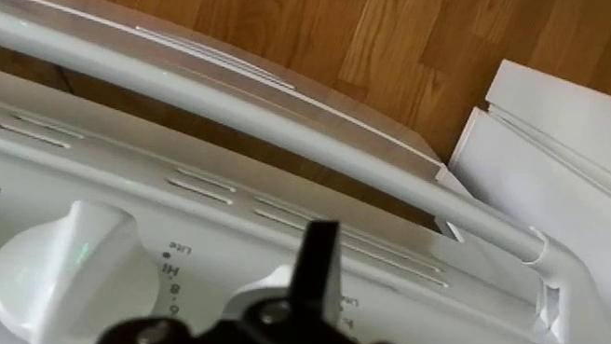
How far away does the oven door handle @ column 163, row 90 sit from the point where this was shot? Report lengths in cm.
31.6 cm, roughly.
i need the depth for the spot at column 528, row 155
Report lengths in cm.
The depth is 85.5 cm.
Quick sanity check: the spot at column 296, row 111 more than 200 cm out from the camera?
no
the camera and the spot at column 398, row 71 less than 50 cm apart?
no
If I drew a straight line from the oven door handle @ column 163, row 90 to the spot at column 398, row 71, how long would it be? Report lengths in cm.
The distance is about 83.5 cm.
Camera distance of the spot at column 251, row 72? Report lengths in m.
It's roughly 0.811 m from the lens.
